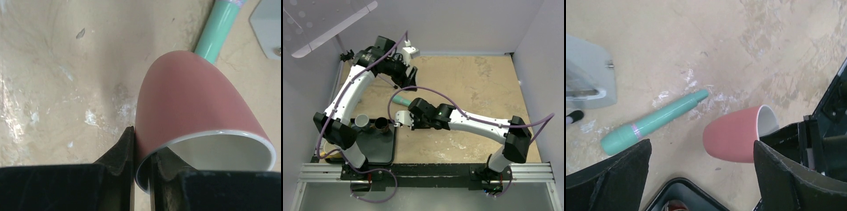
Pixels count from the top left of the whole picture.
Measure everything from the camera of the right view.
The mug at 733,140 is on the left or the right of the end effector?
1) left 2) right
2)
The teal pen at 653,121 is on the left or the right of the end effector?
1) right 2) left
2)
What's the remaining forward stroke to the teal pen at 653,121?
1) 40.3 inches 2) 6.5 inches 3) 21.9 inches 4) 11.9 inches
2)
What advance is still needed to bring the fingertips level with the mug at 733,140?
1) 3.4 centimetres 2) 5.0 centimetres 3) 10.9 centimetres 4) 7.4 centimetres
4)
